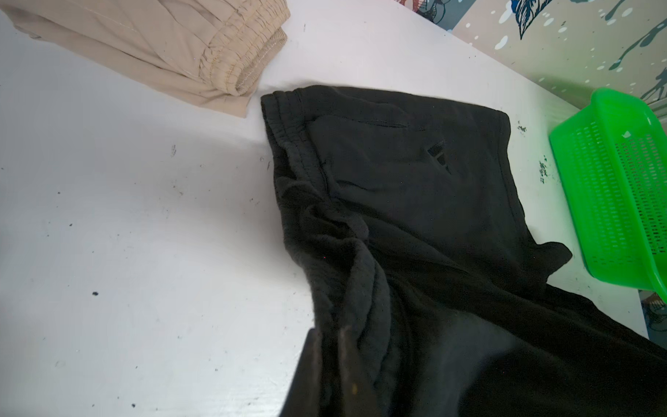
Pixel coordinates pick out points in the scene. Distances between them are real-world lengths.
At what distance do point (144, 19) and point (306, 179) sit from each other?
21.0 centimetres

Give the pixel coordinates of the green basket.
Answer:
(623, 183)

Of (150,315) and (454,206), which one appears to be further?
(454,206)

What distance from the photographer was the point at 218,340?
23.7 centimetres

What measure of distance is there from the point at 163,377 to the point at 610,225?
0.690m

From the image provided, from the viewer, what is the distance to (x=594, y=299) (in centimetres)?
49.0

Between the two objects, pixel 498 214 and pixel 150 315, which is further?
pixel 498 214

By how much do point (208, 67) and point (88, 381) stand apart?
0.913 feet

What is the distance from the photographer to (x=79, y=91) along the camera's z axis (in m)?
0.229

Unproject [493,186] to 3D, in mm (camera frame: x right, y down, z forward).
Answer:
(266, -36, 417)

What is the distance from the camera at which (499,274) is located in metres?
0.370

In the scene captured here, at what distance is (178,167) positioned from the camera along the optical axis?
0.822 ft

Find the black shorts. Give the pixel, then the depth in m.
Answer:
[414, 198], 0.342 m

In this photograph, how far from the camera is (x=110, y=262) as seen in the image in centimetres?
21.5

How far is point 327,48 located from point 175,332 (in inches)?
14.96

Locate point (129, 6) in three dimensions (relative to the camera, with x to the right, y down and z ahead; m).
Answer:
(-0.191, -0.177, 0.218)

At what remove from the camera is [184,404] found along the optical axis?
218 millimetres

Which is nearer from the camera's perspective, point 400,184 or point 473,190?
point 400,184

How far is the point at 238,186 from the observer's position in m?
0.271
